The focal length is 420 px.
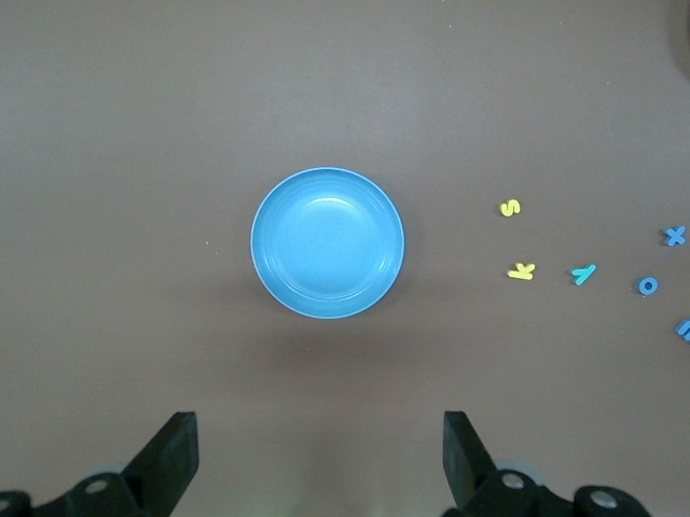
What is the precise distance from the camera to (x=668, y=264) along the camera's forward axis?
1.868 feet

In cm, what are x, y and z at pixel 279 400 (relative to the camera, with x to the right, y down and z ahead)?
(-9.9, 19.7, 60.0)

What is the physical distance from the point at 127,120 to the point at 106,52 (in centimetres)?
8.4

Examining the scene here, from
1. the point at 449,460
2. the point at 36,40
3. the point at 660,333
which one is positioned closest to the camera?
the point at 449,460

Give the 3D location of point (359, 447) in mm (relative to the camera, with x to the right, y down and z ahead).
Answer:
(17, 272, 614)

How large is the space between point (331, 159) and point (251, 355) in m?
0.292

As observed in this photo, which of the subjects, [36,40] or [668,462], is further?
[668,462]

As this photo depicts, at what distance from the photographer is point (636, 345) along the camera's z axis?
23.22 inches

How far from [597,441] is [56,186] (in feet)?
2.760

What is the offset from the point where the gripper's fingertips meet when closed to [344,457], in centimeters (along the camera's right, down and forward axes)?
(0.5, 22.6, 45.2)

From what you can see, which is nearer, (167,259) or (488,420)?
(167,259)

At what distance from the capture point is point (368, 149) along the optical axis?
53.9 centimetres

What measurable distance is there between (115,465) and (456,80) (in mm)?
725

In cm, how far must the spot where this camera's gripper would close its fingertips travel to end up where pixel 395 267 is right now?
39.3

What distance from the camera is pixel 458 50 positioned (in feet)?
1.702

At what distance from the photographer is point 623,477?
62.6 centimetres

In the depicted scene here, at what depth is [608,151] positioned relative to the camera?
1.777 ft

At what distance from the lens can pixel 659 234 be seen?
0.562 meters

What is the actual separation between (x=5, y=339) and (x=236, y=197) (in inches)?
15.23

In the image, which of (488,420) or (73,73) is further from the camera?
(488,420)

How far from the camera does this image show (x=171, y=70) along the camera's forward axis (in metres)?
0.520

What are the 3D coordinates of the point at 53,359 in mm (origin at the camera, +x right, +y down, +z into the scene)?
(-418, 136, 587)

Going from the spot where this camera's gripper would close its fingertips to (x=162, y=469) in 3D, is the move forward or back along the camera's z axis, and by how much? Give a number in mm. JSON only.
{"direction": "back", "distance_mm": 43}

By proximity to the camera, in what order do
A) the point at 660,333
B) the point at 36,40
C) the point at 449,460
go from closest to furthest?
the point at 449,460, the point at 36,40, the point at 660,333

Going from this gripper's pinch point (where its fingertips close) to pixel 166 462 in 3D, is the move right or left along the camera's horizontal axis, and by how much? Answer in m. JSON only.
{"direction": "left", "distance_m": 0.044}

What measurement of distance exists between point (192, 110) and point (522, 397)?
60.1 cm

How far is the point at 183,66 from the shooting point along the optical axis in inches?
20.45
